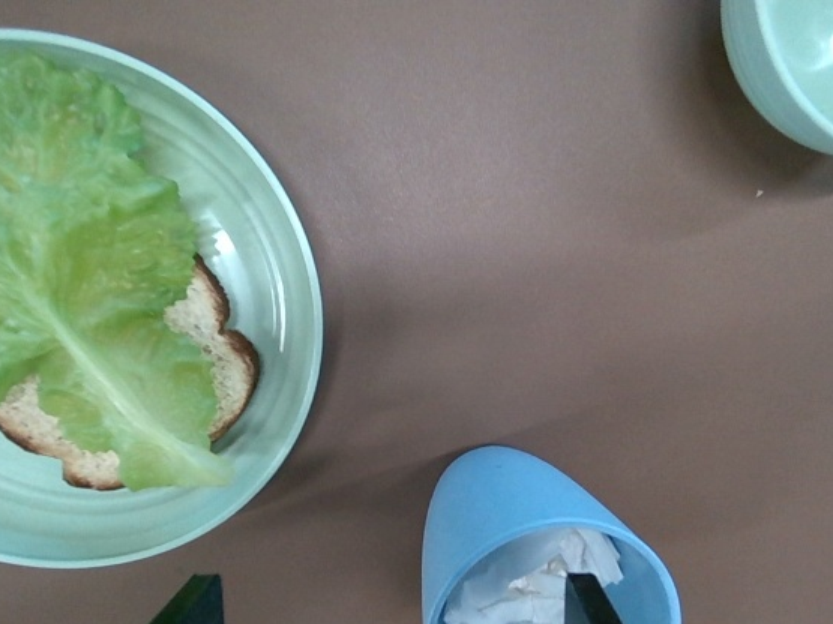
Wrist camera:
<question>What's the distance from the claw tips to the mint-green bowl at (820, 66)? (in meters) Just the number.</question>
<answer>0.263</answer>
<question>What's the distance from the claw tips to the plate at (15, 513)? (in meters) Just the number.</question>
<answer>0.178</answer>
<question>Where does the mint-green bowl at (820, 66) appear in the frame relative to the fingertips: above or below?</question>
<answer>above</answer>
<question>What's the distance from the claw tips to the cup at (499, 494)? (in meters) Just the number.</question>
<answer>0.051</answer>
